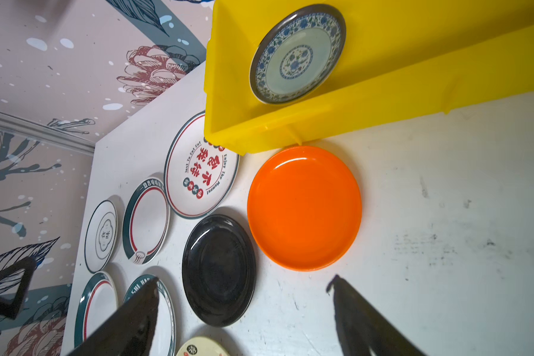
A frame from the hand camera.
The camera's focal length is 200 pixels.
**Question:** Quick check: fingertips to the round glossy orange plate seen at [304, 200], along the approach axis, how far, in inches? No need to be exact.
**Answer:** 7

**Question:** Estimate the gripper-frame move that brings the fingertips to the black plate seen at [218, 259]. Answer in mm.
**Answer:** left by 43, down by 180, forward by 175

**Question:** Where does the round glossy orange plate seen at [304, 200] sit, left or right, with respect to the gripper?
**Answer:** right

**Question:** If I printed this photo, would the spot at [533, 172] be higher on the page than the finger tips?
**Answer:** Yes.

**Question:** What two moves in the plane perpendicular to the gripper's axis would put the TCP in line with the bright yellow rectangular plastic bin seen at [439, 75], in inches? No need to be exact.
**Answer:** right by 6, up by 3

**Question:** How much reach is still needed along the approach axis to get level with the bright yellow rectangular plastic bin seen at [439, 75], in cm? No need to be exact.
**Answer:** 10

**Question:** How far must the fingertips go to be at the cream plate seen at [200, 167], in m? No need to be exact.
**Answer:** 0.33

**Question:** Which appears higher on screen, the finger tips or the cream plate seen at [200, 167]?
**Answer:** The cream plate seen at [200, 167].

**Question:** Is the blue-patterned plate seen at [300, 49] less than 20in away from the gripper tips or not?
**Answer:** Yes.

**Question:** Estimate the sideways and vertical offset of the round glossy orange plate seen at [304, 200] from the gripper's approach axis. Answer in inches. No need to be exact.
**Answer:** right by 3, down by 3

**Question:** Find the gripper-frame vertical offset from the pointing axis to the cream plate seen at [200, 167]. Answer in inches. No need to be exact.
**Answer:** down by 3

